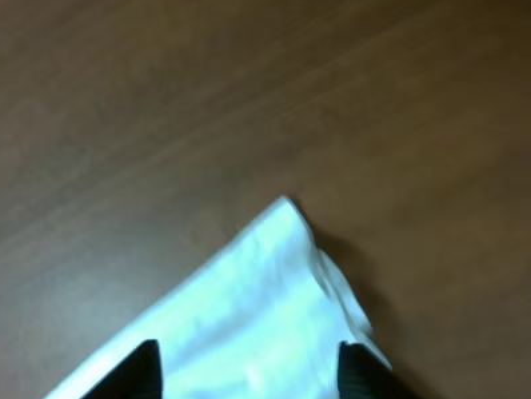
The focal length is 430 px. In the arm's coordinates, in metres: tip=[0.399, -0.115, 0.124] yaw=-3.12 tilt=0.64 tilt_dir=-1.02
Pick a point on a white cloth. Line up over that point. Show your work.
White cloth: pixel (251, 326)
Going straight down, the gripper lands at: (353, 300)
Gap right in the image ≈ -0.056 m
Gap up in the image ≈ -0.017 m
Image right, in the arm's axes = (cos(yaw), sin(yaw)) = (cos(-3.12), sin(-3.12)) = (-1.000, -0.022)
Image up, in the arm's axes = (-sin(yaw), cos(yaw)) = (0.022, -1.000)
Move = gap right * image right + gap up * image up = -0.056 * (-1.000, -0.022) + (-0.017) * (0.022, -1.000) = (0.056, 0.018) m
New position = tip + move = (0.399, -0.115) + (0.056, 0.018) = (0.455, -0.097) m
Length of the move = sqrt(0.056^2 + 0.018^2) = 0.059 m
Lined up already (within 0.02 m)? 0.059 >= 0.02, so no
